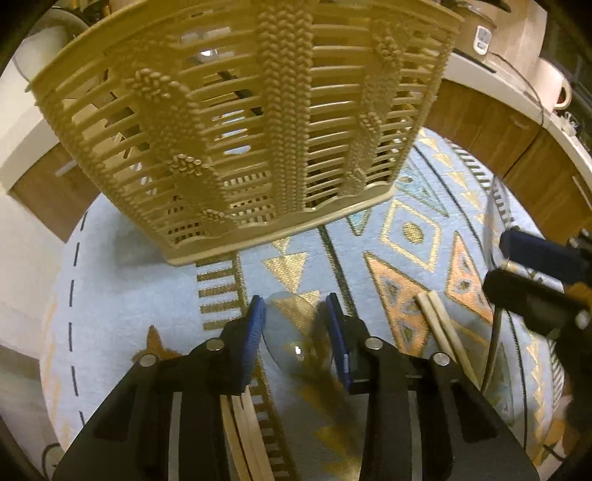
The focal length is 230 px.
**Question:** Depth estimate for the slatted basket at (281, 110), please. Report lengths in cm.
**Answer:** 7.4

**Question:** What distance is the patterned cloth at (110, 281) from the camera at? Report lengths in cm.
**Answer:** 13.8

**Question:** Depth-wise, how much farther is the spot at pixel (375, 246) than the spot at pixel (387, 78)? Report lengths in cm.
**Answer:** 7.9

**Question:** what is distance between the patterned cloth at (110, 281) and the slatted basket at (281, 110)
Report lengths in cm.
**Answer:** 17.6

